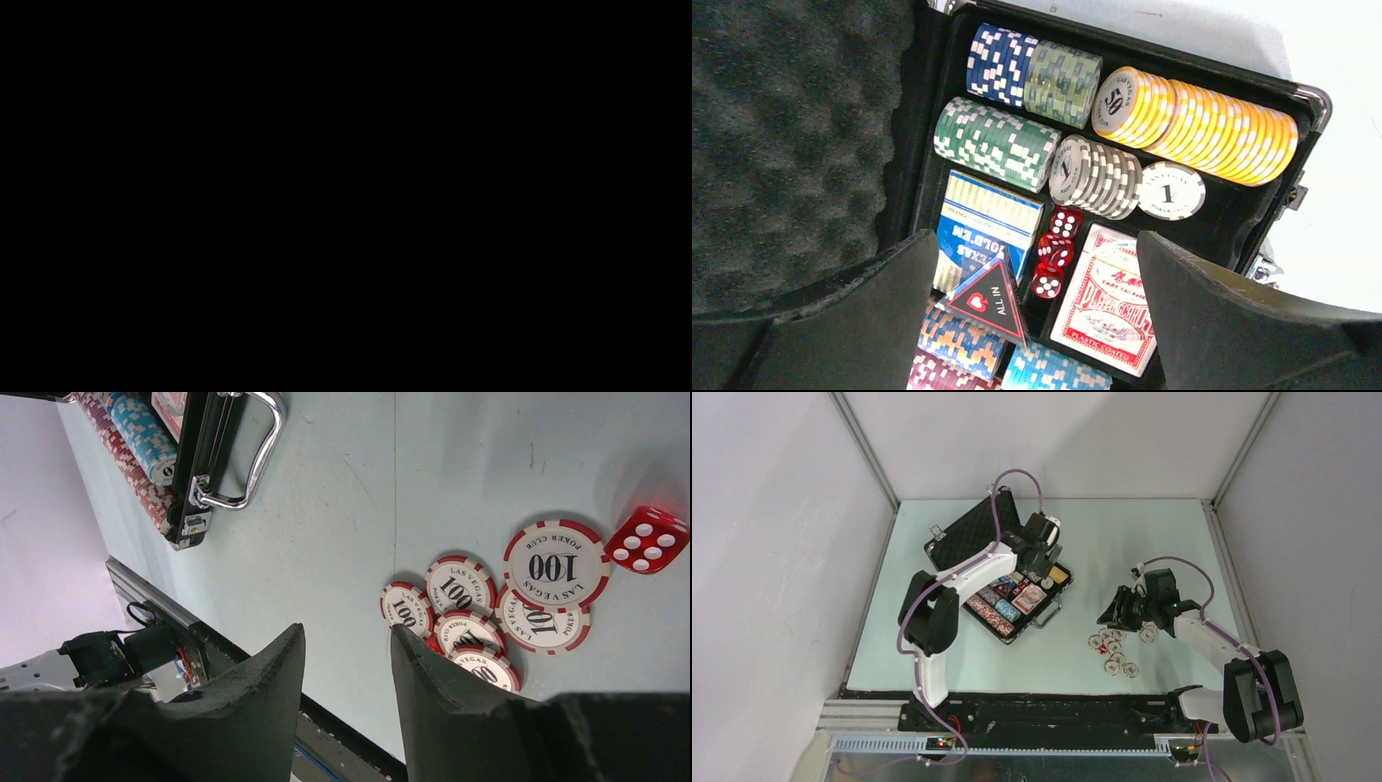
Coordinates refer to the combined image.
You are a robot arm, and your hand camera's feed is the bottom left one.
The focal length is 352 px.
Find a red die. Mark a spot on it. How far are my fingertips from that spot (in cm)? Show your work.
Where the fingertips would meet: pixel (346, 629), depth: about 14.9 cm
Red die: pixel (647, 538), depth: about 11.2 cm
Ahead = object depth - fingertip depth = 11.2 - 14.9 = -3.7 cm
Right of the fingertips: about 9.8 cm
Down from the fingertips: about -3.4 cm
Total distance = sqrt(ahead^2 + right^2 + down^2) = sqrt((-3.7)^2 + 9.8^2 + (-3.4)^2) = 11.0 cm
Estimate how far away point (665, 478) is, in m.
0.12
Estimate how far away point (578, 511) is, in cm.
13.7
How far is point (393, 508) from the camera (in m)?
0.20
